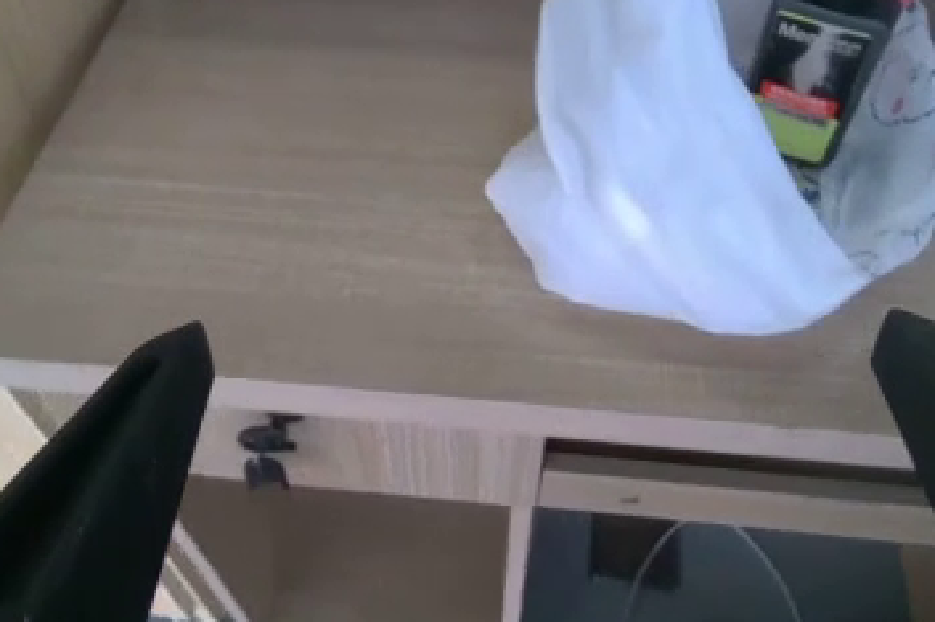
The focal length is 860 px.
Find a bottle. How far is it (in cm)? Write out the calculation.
Pixel: (833, 19)
Edges: (770, 15), (879, 57)
Size in the image = √((879 − 770)² + (57 − 15)²) = 117 px
Actual size ≈ 5.8 cm
Distance from the camera = focal length × actual size / size in the image = 860 × 5.8 / 117 = 42.6 cm
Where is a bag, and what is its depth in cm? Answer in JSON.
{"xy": [666, 221], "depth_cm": 39.4}
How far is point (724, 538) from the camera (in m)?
1.109
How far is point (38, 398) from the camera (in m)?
0.585
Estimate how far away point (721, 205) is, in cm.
38.1
